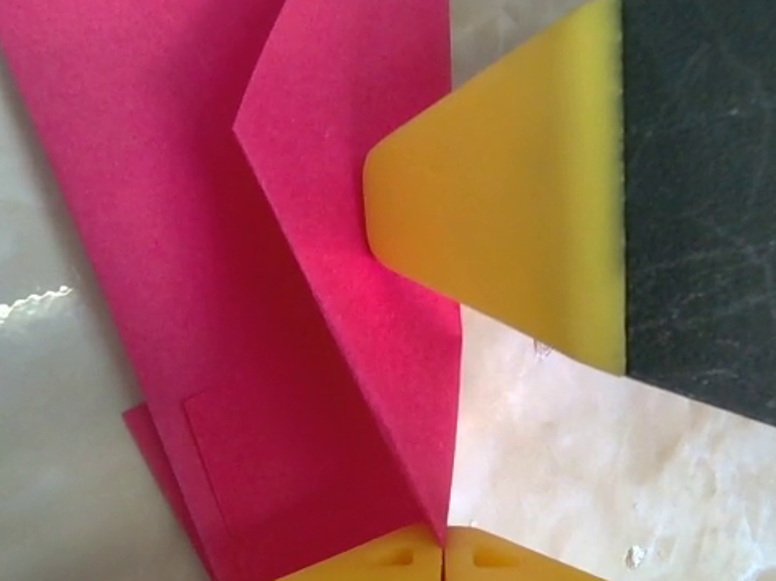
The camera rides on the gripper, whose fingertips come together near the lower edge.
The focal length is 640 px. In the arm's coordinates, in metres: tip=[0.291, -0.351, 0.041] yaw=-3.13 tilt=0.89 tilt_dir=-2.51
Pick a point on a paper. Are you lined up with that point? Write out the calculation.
Paper: pixel (308, 440)
Spot straight below the gripper: (348, 522)
Error right in the image ≈ -0.008 m
Error up in the image ≈ 0.015 m
Image right, in the arm's axes = (cos(yaw), sin(yaw)) = (cos(-3.13), sin(-3.13)) = (-1.000, -0.012)
Image up, in the arm's axes = (-sin(yaw), cos(yaw)) = (0.012, -1.000)
Move = error right · image right + error up · image up = -0.008 · (-1.000, -0.012) + 0.015 · (0.012, -1.000) = (0.008, -0.015) m
New position = tip + move = (0.291, -0.351) + (0.008, -0.015) = (0.299, -0.366) m
Distance to move = √(0.008² + (-0.015)²) = 0.017 m
Lined up (within 0.02 m)? 0.017 < 0.02, so yes
